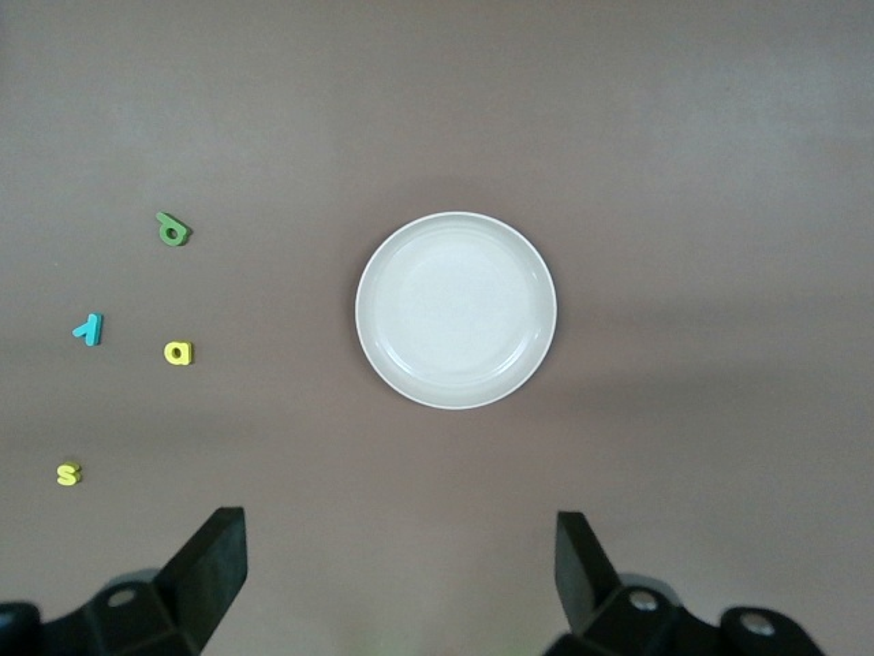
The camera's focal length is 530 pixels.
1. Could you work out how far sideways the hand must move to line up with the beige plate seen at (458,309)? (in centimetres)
right: 3
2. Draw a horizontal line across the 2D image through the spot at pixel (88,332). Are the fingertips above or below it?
below
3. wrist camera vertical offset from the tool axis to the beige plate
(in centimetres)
up: 4
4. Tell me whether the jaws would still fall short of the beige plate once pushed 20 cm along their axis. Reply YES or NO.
YES
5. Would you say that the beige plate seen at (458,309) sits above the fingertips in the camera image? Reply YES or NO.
YES
